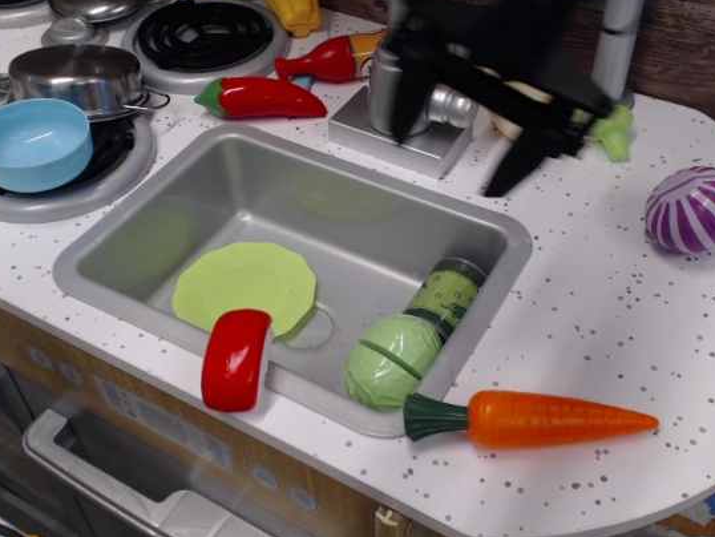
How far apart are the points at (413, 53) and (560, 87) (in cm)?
6.2
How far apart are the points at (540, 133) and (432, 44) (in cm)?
5.9
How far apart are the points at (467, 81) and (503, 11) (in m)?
0.042
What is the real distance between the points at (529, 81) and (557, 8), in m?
0.034
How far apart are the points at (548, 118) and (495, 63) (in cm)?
3.4
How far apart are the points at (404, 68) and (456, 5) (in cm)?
3.4
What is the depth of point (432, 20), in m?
0.330
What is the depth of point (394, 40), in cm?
34.7
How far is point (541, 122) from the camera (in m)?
0.343
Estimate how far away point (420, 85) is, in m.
0.346
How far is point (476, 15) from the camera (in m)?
0.340
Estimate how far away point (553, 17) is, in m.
0.305
